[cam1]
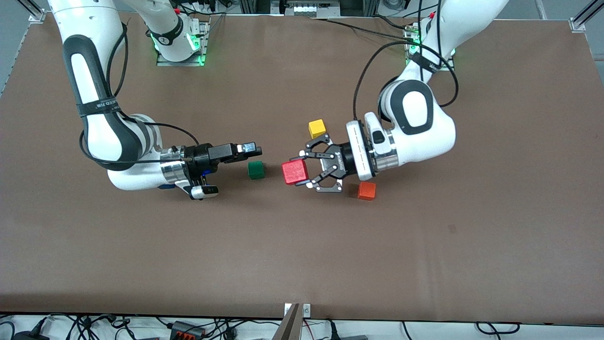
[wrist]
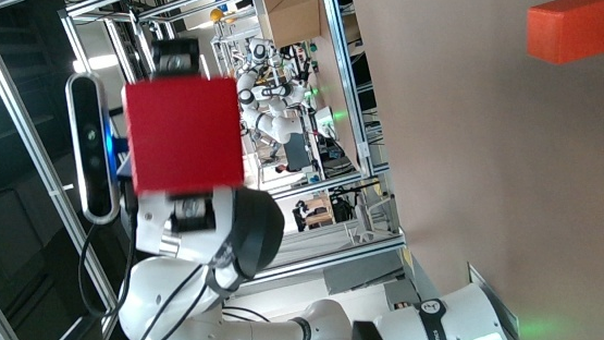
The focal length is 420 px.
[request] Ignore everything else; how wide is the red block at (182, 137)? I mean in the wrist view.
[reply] 5.3 cm
